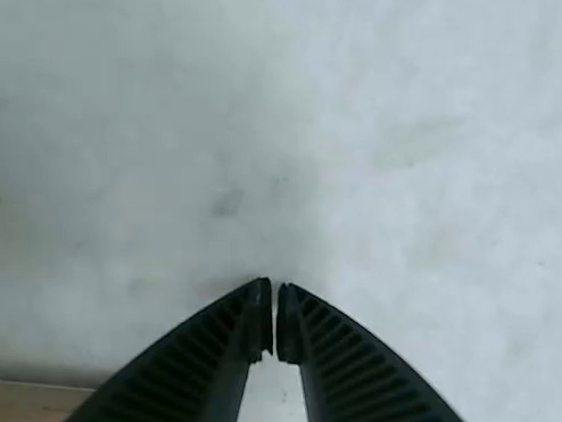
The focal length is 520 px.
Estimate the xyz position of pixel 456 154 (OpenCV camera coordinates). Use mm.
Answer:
(40, -13, 119)

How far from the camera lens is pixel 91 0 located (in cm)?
11.4

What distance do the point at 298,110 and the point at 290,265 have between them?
39 millimetres

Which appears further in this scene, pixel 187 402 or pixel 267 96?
pixel 267 96

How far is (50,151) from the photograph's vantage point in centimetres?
12.5

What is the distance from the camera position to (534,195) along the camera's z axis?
0.121 m

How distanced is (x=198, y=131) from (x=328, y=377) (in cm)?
6.4

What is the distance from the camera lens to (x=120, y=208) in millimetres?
129

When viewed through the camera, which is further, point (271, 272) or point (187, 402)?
point (271, 272)

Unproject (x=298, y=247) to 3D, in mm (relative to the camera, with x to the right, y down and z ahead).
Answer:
(4, 9, 129)

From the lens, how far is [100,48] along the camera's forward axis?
11.7 cm

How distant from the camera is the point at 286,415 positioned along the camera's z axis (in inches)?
5.64

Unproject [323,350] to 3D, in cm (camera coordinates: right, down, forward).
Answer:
(0.8, 2.7, 10.0)

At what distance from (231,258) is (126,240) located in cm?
2.7

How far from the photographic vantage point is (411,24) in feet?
0.363

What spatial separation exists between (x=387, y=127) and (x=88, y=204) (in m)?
0.075

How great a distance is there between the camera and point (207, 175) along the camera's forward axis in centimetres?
12.8

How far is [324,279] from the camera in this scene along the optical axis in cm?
13.3

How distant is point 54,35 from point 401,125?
8.1 cm

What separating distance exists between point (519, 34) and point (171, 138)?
0.263ft
